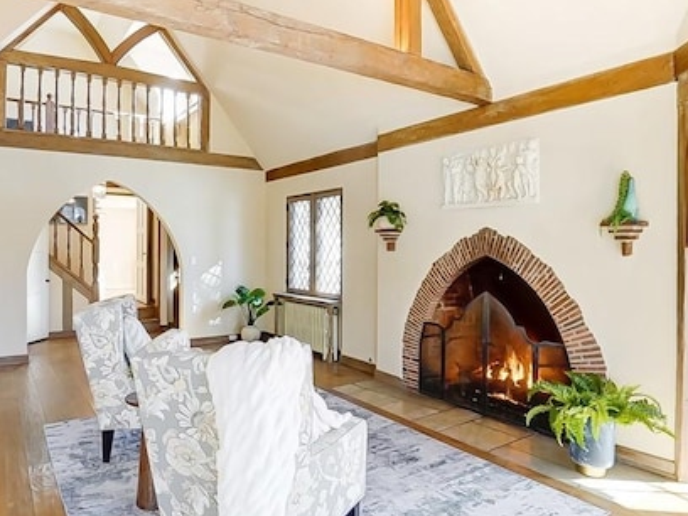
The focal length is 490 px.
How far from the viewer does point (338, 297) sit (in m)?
6.57

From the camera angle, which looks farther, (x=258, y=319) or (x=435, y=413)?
(x=258, y=319)

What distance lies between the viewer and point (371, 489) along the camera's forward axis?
3026 mm

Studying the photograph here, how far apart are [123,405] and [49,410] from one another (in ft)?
5.74

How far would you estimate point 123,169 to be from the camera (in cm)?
665

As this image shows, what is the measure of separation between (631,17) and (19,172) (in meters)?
6.48

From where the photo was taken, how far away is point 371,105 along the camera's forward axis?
17.5 feet

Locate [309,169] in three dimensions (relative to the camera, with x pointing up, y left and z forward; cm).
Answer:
(125, 51, 698)

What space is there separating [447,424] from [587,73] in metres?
2.95

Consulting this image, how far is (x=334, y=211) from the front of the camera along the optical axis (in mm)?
6637

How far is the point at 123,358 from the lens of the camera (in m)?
3.17

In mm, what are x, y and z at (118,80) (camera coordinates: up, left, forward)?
(2453, 3125, 6653)

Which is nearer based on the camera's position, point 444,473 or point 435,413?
point 444,473

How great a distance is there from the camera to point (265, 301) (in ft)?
25.8

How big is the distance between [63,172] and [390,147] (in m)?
4.22

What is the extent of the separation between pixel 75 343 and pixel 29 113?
4.00 metres

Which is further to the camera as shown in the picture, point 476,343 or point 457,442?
point 476,343

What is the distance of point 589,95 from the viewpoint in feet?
12.3

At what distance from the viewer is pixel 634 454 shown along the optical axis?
3495 millimetres

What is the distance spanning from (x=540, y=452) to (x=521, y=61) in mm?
2983

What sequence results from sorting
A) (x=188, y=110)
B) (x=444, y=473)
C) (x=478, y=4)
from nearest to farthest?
1. (x=444, y=473)
2. (x=478, y=4)
3. (x=188, y=110)

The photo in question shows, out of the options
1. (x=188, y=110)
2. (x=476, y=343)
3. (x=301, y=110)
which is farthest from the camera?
(x=188, y=110)

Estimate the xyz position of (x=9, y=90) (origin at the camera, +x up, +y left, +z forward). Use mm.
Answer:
(2735, 5475, 7729)
